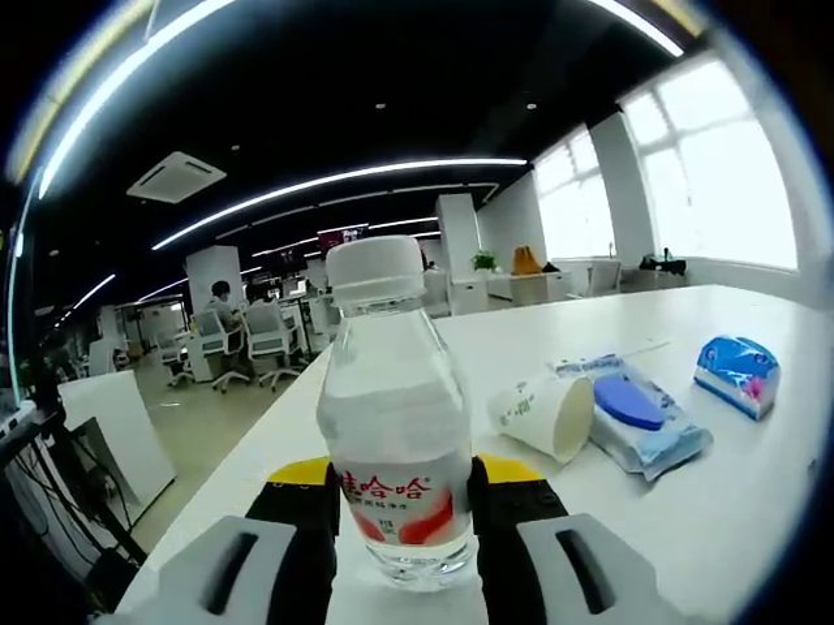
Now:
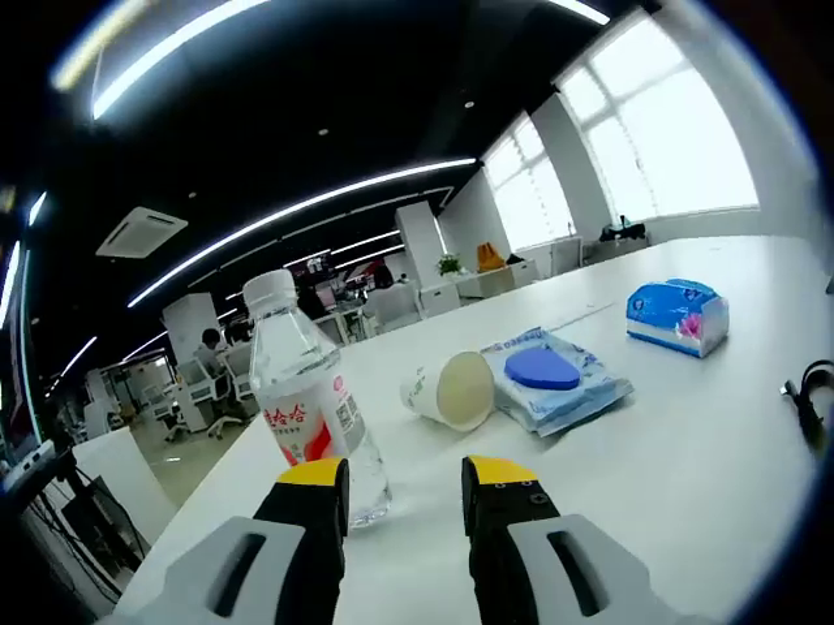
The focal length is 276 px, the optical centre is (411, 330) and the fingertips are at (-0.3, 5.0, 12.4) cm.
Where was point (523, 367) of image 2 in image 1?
[614, 399]
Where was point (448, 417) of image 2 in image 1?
[556, 447]
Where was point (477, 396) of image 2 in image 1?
[581, 426]
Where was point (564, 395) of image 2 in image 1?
[656, 437]
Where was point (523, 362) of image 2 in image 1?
[612, 393]
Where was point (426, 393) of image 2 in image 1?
[535, 417]
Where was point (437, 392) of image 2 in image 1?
[556, 421]
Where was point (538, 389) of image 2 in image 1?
[633, 427]
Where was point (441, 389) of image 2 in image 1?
[560, 418]
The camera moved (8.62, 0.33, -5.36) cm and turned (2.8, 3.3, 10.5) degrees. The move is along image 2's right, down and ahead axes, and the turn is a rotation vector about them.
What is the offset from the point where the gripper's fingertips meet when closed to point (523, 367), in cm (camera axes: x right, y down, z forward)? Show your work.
Same point in image 1: (614, 399)
Lens distortion: too large to triangulate
Estimated depth ≈ 29.4 cm
Right of the camera ≈ 12.7 cm
Down from the camera ≈ 4.2 cm
From the fingertips = (right, down, depth) - fingertips = (12.7, 4.2, 29.4) - (-0.3, 5.0, 12.4) = (13.0, -0.8, 17.0) cm
Between the fingers? no
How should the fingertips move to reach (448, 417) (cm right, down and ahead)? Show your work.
Same point in image 1: (556, 447)
Lens distortion: too large to triangulate
Estimated depth ≈ 23.7 cm
Right of the camera ≈ 3.3 cm
Down from the camera ≈ 7.7 cm
From the fingertips = (right, down, depth) - fingertips = (3.3, 7.7, 23.7) - (-0.3, 5.0, 12.4) = (3.6, 2.7, 11.3) cm
Between the fingers? no
